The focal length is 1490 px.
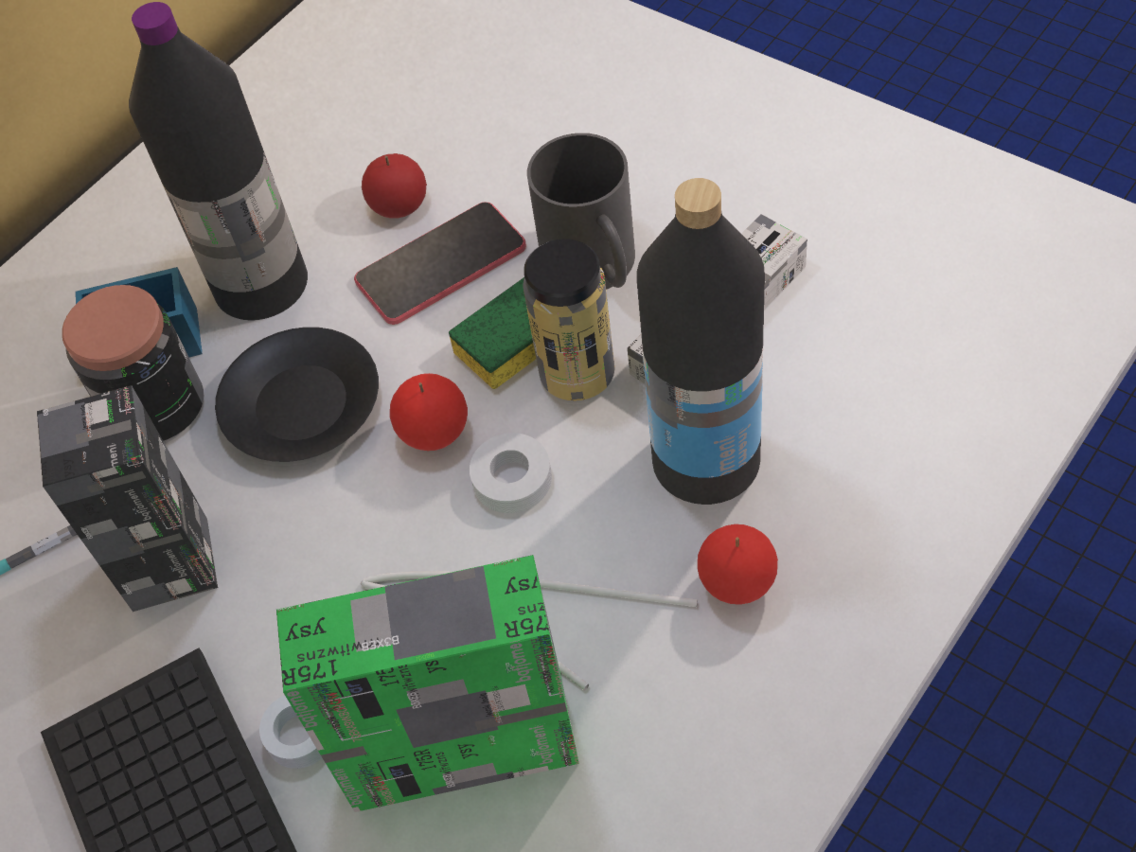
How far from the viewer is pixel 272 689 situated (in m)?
1.136

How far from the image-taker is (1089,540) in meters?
1.900

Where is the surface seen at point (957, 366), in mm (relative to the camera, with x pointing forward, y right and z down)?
(1245, 325, -49)

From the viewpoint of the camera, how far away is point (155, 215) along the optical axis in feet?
4.698

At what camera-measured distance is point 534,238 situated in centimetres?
137.0

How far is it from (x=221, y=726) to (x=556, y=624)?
0.854ft

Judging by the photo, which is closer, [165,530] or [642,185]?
[165,530]

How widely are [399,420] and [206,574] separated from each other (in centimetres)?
19.4

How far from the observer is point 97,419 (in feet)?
3.475

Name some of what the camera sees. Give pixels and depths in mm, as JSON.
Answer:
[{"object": "phone", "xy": [439, 262], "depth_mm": 1353}, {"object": "mug", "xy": [582, 181], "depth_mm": 1327}]

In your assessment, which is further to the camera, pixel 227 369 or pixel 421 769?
pixel 227 369

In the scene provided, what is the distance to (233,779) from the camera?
1079mm

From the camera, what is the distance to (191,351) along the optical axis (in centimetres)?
132.3

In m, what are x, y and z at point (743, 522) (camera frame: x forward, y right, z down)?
(1.180, 0.139, 0.076)

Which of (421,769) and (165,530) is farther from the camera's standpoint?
(165,530)

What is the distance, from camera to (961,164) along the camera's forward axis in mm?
1373

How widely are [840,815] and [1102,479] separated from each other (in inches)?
41.64

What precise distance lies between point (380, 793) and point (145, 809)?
6.84 inches
